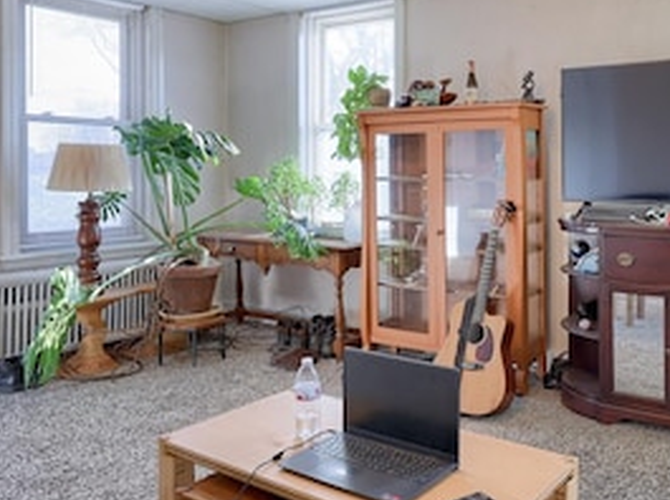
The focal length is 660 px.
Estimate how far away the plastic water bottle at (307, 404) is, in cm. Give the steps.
Endpoints: (304, 355), (311, 439)
Real size ≈ 23.0 cm
Apparent size = √((311 − 304)² + (439 − 355)²) = 84 px
Depth = focal length × real size ÷ apparent size = 660 × 23.0 ÷ 84 = 180.7 cm
